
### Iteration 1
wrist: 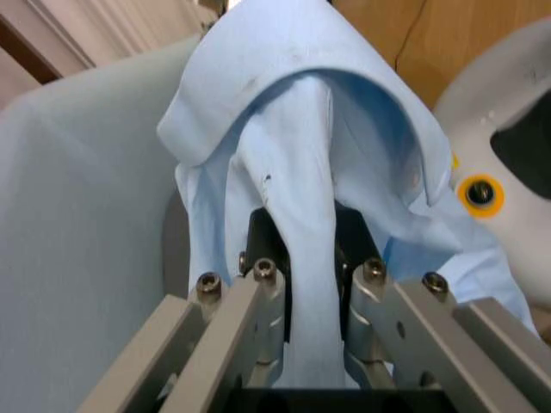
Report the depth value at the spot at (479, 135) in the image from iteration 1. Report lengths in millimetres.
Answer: Somewhere near 642 millimeters.

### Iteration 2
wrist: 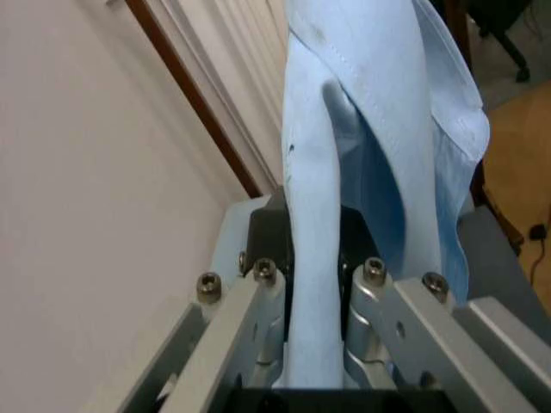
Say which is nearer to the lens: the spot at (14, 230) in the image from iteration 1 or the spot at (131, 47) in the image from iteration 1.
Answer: The spot at (14, 230) in the image from iteration 1, by the look of it.
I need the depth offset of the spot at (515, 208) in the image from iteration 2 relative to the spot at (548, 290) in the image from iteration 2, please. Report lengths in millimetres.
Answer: About 184 millimeters.
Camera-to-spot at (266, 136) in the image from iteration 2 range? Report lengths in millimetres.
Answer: The depth is 1343 millimeters.
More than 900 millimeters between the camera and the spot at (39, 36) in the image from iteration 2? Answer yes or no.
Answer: no
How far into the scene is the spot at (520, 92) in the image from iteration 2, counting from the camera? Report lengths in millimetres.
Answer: Looks like 1441 millimeters.
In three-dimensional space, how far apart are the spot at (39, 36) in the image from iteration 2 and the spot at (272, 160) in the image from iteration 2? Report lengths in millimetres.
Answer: Roughly 936 millimeters.
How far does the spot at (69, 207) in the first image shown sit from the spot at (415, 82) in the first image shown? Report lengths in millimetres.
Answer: 1177 millimeters
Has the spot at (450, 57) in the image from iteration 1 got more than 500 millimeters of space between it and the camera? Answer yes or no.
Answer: yes
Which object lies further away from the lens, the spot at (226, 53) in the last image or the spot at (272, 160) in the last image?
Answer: The spot at (272, 160) in the last image is further away.
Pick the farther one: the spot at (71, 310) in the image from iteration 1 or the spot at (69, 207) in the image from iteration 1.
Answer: Farther: the spot at (69, 207) in the image from iteration 1
